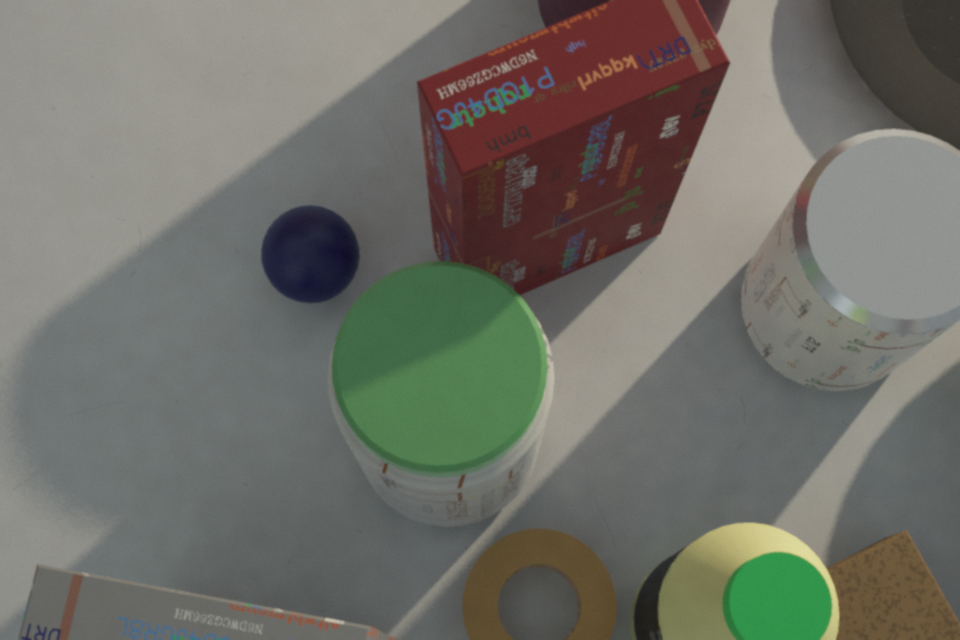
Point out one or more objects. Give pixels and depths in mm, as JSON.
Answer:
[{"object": "box", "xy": [568, 138], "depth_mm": 443}, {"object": "ball", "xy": [310, 254], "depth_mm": 571}]

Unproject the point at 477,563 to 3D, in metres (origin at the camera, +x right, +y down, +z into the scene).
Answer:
(-0.001, 0.094, 0.562)

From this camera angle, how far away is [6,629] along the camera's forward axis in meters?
0.57

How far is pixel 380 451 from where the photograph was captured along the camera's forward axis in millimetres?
449

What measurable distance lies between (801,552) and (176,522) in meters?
0.26

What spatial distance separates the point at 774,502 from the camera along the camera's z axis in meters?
0.59

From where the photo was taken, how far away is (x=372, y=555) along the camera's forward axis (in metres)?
0.58

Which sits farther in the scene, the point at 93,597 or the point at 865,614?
the point at 865,614

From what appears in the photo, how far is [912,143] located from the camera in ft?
1.66

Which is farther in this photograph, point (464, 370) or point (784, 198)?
point (784, 198)

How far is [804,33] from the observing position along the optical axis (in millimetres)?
636

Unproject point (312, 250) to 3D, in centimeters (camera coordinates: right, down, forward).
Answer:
(-6.6, -2.7, 57.1)

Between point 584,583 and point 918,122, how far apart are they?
0.24 metres

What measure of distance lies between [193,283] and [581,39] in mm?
234

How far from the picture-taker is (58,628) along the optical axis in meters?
0.41

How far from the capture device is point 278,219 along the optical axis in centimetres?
58.2

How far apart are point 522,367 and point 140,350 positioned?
21.3 centimetres

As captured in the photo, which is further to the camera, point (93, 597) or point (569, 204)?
point (569, 204)
